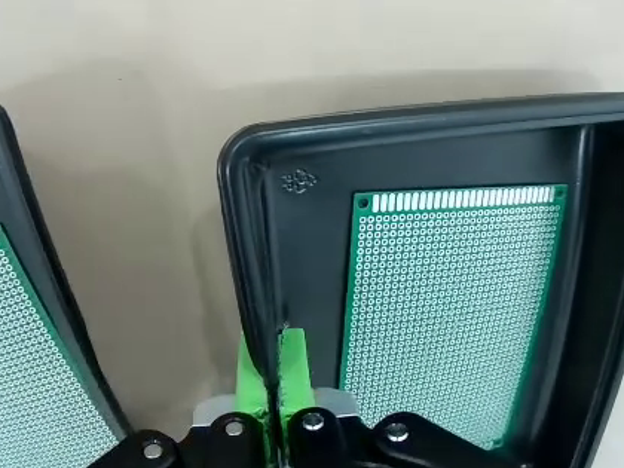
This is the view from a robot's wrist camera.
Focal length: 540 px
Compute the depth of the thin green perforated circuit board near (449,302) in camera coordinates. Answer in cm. ~16.7 centimeters.
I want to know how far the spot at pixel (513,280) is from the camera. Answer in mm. ~169 millimeters.
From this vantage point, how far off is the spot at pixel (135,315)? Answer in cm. ~15.7 centimeters.
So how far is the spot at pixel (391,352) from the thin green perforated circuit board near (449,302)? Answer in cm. ~2.5 centimeters.
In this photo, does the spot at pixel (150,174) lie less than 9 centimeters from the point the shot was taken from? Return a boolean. False
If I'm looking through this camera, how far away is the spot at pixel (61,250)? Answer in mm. ~145 millimeters.
